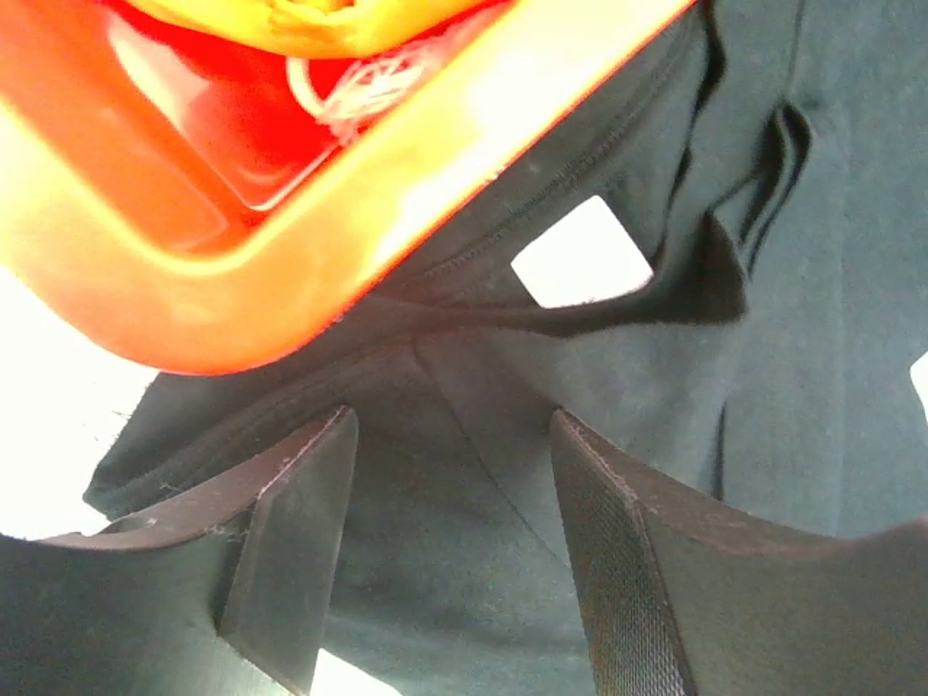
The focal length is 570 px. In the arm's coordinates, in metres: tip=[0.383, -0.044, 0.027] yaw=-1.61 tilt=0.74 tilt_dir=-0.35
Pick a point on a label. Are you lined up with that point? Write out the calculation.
Label: at (580, 255)
Going straight down, the gripper lands at: (443, 418)
Offset right in the picture ~ 0.036 m
Offset up in the picture ~ 0.042 m
Picture right, in the arm's axes = (cos(yaw), sin(yaw)) = (cos(-1.61), sin(-1.61)) = (-0.039, -0.999)
Picture up, in the arm's axes = (-sin(yaw), cos(yaw)) = (0.999, -0.039)
Move = offset right * picture right + offset up * picture up = 0.036 * (-0.039, -0.999) + 0.042 * (0.999, -0.039) = (0.041, -0.038) m
Target = tip + move = (0.383, -0.044) + (0.041, -0.038) = (0.424, -0.082) m
Length of the move = sqrt(0.041**2 + (-0.038)**2) = 0.056 m
Lined up (within 0.02 m)? 0.056 >= 0.02, so no
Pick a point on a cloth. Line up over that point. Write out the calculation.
Cloth: at (477, 493)
Going straight down, the gripper lands at: (443, 418)
Offset right in the picture ~ 0.009 m
Offset up in the picture ~ -0.023 m
Picture right, in the arm's axes = (cos(yaw), sin(yaw)) = (cos(-1.61), sin(-1.61)) = (-0.039, -0.999)
Picture up, in the arm's axes = (-sin(yaw), cos(yaw)) = (0.999, -0.039)
Move = offset right * picture right + offset up * picture up = 0.009 * (-0.039, -0.999) + (-0.023) * (0.999, -0.039) = (-0.023, -0.008) m
Target = tip + move = (0.383, -0.044) + (-0.023, -0.008) = (0.360, -0.052) m
Length of the move = sqrt((-0.023)**2 + (-0.008)**2) = 0.024 m
Lined up to begin with (within 0.02 m)? 0.024 >= 0.02, so no
